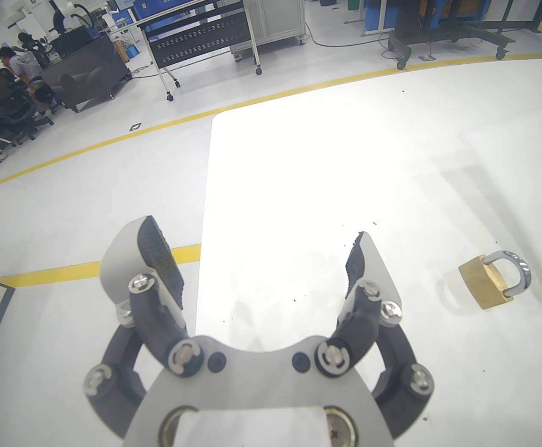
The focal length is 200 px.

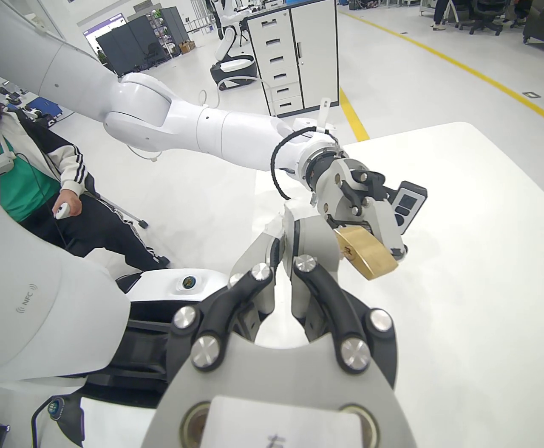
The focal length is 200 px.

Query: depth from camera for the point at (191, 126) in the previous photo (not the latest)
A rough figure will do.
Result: 2.0m
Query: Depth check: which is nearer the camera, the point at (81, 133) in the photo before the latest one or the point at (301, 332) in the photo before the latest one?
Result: The point at (301, 332) in the photo before the latest one
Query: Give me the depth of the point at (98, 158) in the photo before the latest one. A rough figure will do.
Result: 2.2m
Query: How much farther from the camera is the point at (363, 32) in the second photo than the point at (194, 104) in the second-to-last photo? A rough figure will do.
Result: 1.5m
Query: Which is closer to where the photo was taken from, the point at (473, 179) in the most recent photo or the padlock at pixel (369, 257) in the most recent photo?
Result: The padlock at pixel (369, 257) in the most recent photo
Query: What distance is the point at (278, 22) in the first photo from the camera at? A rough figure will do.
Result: 2.4m
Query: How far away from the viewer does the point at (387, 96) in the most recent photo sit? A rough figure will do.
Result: 2.2m
